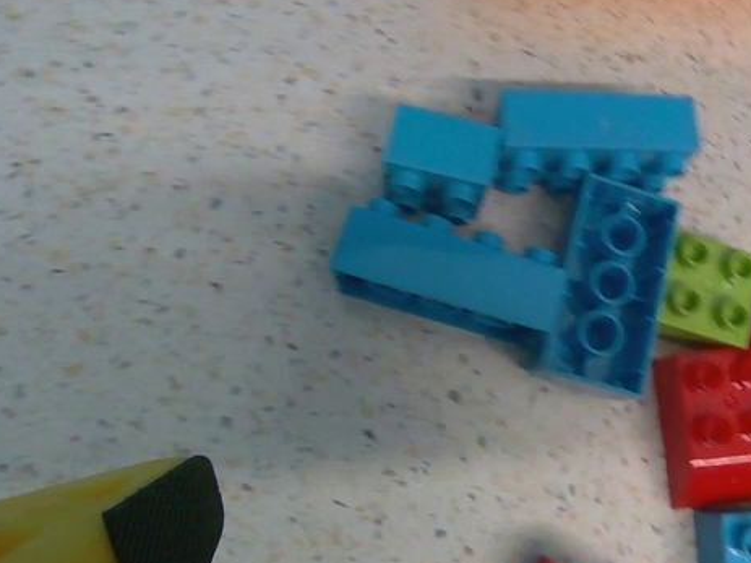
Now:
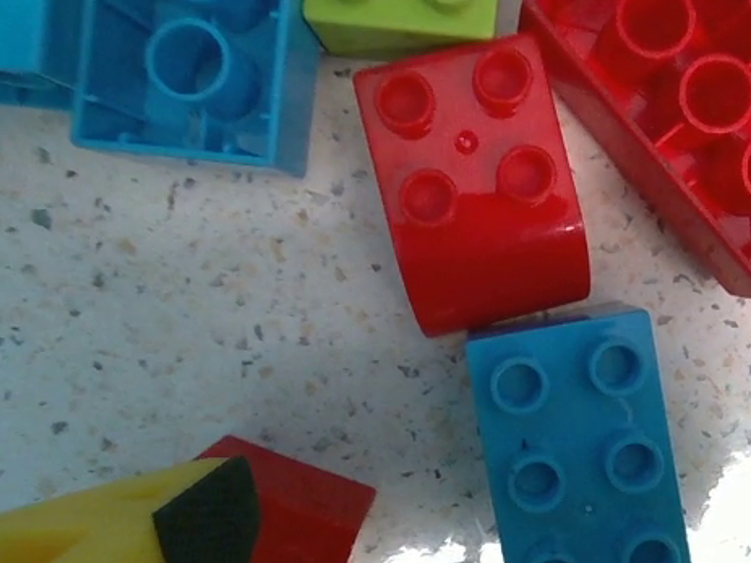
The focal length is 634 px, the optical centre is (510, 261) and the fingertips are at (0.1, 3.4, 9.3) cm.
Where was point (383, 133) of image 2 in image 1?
[690, 389]
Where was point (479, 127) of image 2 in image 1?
[738, 394]
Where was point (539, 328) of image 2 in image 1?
out of view
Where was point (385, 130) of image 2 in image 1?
[692, 388]
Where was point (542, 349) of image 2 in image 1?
out of view
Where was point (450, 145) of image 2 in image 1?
[722, 401]
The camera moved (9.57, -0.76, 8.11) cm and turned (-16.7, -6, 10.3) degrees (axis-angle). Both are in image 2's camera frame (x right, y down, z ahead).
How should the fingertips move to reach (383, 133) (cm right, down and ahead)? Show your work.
In image 1: (690, 389)
Lens distortion: small
With the camera's turn undone = (690, 389) rotated by (16.7, 6, -10.3) degrees = (766, 163)
Shift in x = 766 - 383 = 383 px
Pixels from centre = 766 - 510 = 256 px
Depth = (focal length * move right - pixels from centre * move ahead) / shift = (634 * 9.57 - 256 * 8.11) / 383 = (6067.38 - 2076.16) / 383 = 3991.22 / 383 = 10.4 cm
Right of the camera = (x - centre x) * depth / focal length = (383 - 510) * 10.4 / 634 = -2.1 cm
Down from the camera = (y - centre y) * depth / focal length = (133 - 261) * 10.4 / 634 = -2.1 cm
Offset = (right, down, depth) - fingertips = (-2.1, -2.1, 10.4) - (0.1, 3.4, 9.3) = (-2.2, -5.5, 1.1) cm
Would the fingertips close on that exact spot? no
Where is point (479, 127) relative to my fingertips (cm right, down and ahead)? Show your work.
In image 1: (738, 394)
Lens distortion: small
With the camera's turn undone = (738, 394) rotated by (16.7, 6, -10.3) degrees = (818, 159)
Shift in x = 818 - 479 = 339 px
Pixels from centre = 818 - 510 = 308 px
Depth = (focal length * move right - pixels from centre * move ahead) / shift = (634 * 9.57 - 308 * 8.11) / 339 = (6067.38 - 2497.88) / 339 = 3569.5 / 339 = 10.5 cm
Right of the camera = (x - centre x) * depth / focal length = (479 - 510) * 10.5 / 634 = -0.5 cm
Down from the camera = (y - centre y) * depth / focal length = (127 - 261) * 10.5 / 634 = -2.2 cm
Offset = (right, down, depth) - fingertips = (-0.5, -2.2, 10.5) - (0.1, 3.4, 9.3) = (-0.6, -5.6, 1.2) cm
Would the fingertips close on that exact spot? no
